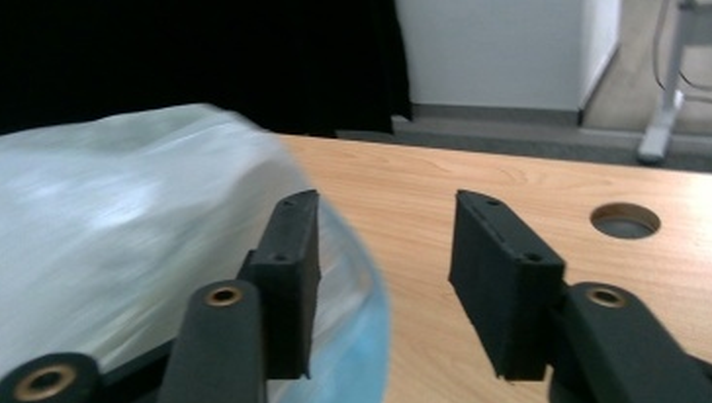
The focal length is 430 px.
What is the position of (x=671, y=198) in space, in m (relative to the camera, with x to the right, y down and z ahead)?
(0.268, -0.003, 0.362)

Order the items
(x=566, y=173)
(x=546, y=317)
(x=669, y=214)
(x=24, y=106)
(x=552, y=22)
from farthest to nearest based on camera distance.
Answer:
(x=552, y=22) > (x=24, y=106) > (x=566, y=173) > (x=669, y=214) > (x=546, y=317)

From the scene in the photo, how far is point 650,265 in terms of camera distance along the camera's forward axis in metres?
0.31

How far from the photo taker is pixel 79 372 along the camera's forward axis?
5.7cm

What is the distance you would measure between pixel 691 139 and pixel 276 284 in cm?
176.8

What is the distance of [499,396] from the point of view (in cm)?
25.8

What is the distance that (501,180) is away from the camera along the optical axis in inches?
17.28

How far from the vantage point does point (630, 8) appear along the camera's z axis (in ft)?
8.48

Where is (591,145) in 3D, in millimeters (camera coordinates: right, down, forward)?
(843, -200, 1528)

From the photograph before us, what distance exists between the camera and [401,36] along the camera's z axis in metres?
1.80

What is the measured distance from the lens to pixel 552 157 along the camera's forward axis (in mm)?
1525

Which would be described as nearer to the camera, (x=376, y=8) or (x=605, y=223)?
(x=605, y=223)

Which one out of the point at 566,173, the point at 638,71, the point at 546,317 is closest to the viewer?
the point at 546,317

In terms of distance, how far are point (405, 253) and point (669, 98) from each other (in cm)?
161.3

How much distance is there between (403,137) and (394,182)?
4.825 ft

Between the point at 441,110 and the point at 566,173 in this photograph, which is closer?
the point at 566,173

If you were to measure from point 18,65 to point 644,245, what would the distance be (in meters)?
1.26

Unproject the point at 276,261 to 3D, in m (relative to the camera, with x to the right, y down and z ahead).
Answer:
(-0.014, 0.010, 0.075)

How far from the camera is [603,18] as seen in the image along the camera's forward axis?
170.0cm

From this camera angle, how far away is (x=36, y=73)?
1012 mm

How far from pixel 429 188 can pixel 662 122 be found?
1.44m

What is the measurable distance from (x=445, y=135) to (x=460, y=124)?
11.4 cm

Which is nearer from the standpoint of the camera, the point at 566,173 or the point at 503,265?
the point at 503,265
